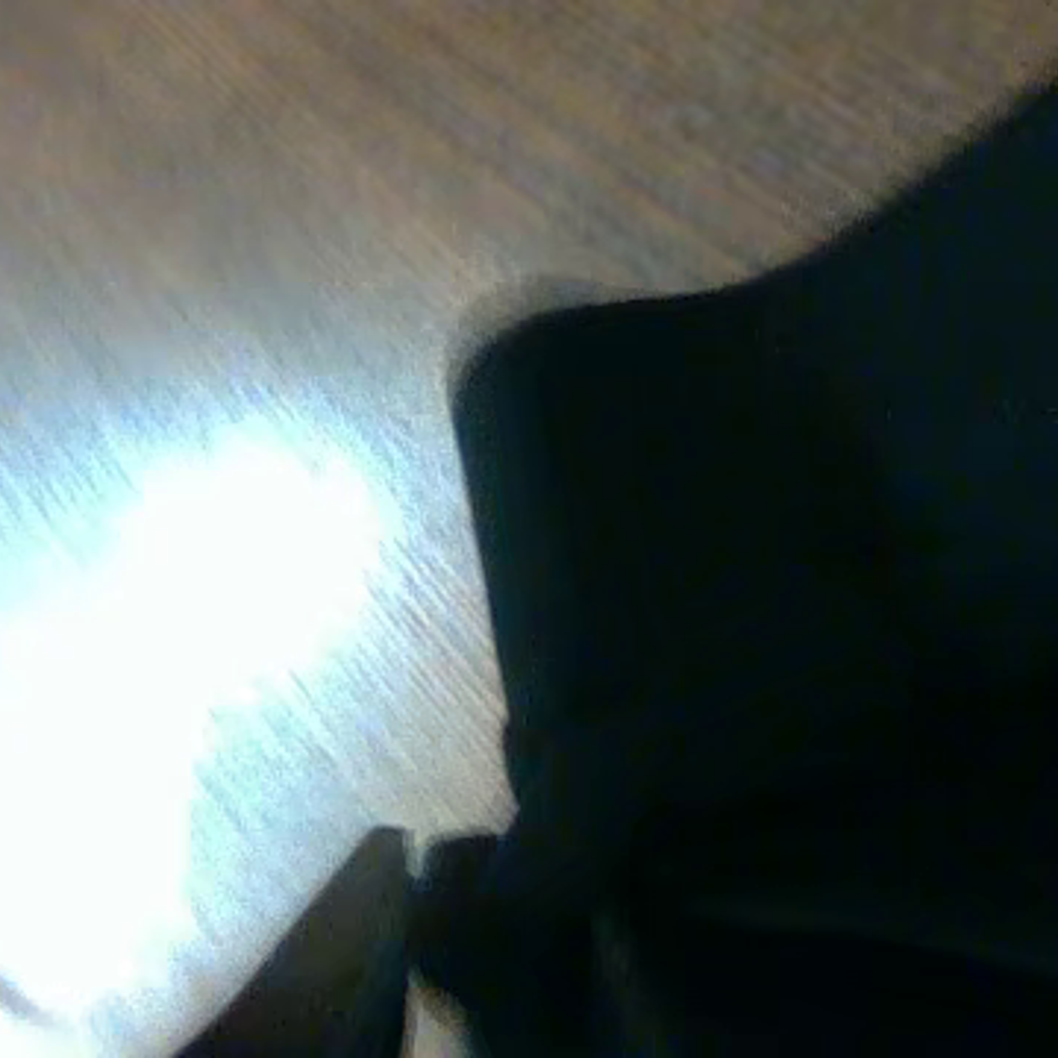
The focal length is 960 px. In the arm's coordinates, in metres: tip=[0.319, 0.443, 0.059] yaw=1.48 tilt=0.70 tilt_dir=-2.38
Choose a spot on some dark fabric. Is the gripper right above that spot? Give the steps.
Dark fabric: at (956, 504)
Going straight down, the gripper lands at: (704, 757)
Offset right in the picture ≈ 0.035 m
Offset up in the picture ≈ 0.039 m
Picture right, in the arm's axes = (cos(yaw), sin(yaw)) = (cos(1.48), sin(1.48)) = (0.091, 0.996)
Picture up, in the arm's axes = (-sin(yaw), cos(yaw)) = (-0.996, 0.091)
Move = offset right × picture right + offset up × picture up = 0.035 × (0.091, 0.996) + 0.039 × (-0.996, 0.091) = (-0.036, 0.038) m
New position = tip + move = (0.319, 0.443) + (-0.036, 0.038) = (0.283, 0.481) m
Length of the move = √((-0.036)² + 0.038²) = 0.052 m
Lined up (within 0.02 m)? 0.052 ≥ 0.02, so no
